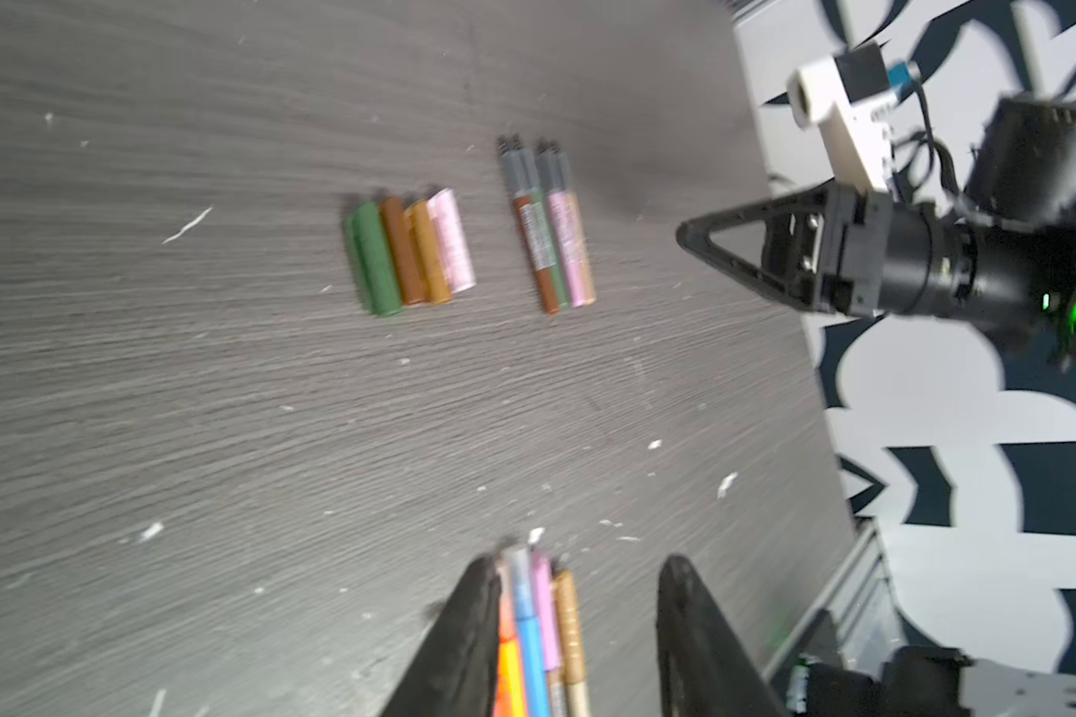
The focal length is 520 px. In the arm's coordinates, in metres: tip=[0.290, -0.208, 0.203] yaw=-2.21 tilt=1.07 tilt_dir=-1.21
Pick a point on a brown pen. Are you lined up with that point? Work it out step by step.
Brown pen: at (538, 248)
Where the gripper would land if lowered vertically: (256, 546)
Error right in the picture ≈ 0.141 m
Error up in the picture ≈ 0.174 m
Picture right, in the arm's axes = (cos(yaw), sin(yaw)) = (cos(-2.21), sin(-2.21)) = (-0.597, -0.803)
Picture up, in the arm's axes = (-sin(yaw), cos(yaw)) = (0.803, -0.597)
Move = error right × picture right + error up × picture up = 0.141 × (-0.597, -0.803) + 0.174 × (0.803, -0.597) = (0.056, -0.217) m
Goal = tip + move = (0.290, -0.208) + (0.056, -0.217) = (0.346, -0.425) m
Length of the move = √(0.056² + (-0.217)²) = 0.224 m
Lined up (within 0.02 m)? 0.224 ≥ 0.02, so no
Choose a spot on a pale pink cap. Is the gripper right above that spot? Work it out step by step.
Pale pink cap: at (440, 206)
Where the gripper would land if lowered vertically: (256, 546)
Error right in the picture ≈ 0.063 m
Error up in the picture ≈ 0.174 m
Picture right, in the arm's axes = (cos(yaw), sin(yaw)) = (cos(-2.21), sin(-2.21)) = (-0.597, -0.803)
Picture up, in the arm's axes = (-sin(yaw), cos(yaw)) = (0.803, -0.597)
Move = error right × picture right + error up × picture up = 0.063 × (-0.597, -0.803) + 0.174 × (0.803, -0.597) = (0.102, -0.154) m
Goal = tip + move = (0.290, -0.208) + (0.102, -0.154) = (0.392, -0.362) m
Length of the move = √(0.102² + (-0.154)²) = 0.185 m
Lined up (within 0.02 m)? 0.185 ≥ 0.02, so no
